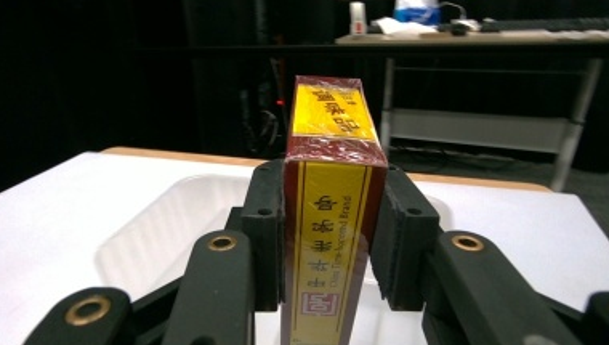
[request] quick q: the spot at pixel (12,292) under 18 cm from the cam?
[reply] no
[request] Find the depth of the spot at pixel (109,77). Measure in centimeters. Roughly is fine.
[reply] ~130 cm
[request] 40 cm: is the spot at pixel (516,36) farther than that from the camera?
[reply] yes
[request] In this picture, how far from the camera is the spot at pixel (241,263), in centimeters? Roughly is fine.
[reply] ~6 cm
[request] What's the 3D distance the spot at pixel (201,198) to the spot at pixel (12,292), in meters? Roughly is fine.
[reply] ~0.21 m
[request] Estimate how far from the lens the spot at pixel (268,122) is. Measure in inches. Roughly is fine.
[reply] ~79 in
